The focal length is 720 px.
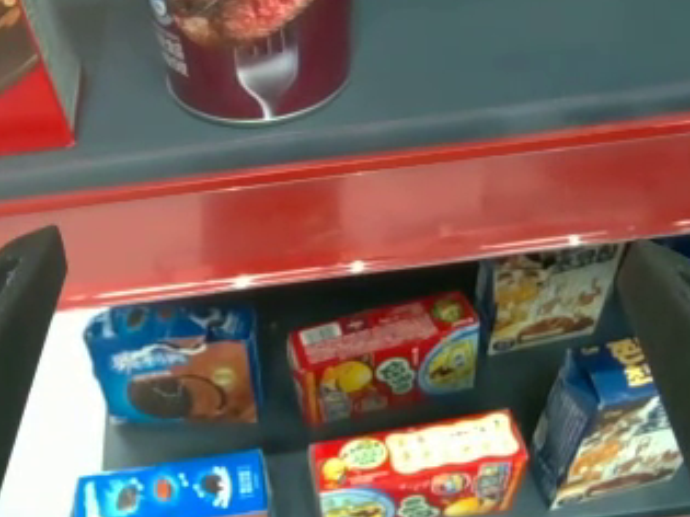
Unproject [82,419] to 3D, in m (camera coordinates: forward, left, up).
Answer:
(0.591, 0.226, -0.138)

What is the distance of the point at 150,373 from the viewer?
52.9 cm

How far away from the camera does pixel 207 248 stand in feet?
0.751

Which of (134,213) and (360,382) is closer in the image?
(134,213)

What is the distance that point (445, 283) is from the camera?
0.574 metres

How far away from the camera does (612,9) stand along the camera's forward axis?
27.6 cm

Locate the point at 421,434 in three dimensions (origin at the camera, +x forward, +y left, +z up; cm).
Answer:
(48.0, -5.1, -11.8)

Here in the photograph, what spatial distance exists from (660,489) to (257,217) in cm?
42.4

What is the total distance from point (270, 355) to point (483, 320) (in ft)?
0.566

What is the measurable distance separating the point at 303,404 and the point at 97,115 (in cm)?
36.2

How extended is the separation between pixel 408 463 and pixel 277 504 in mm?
112

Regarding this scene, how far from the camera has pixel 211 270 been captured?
0.762 feet

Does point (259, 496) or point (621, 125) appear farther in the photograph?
point (259, 496)

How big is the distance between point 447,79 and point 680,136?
0.076 meters

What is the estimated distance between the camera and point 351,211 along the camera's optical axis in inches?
9.12

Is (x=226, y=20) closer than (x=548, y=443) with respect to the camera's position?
Yes

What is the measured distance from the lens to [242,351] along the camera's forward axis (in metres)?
0.518

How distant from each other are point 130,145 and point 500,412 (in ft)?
1.147

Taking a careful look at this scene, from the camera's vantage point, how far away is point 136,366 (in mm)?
525

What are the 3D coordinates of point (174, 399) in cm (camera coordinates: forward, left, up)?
(55.0, 13.5, -11.1)

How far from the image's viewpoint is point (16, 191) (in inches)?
8.46
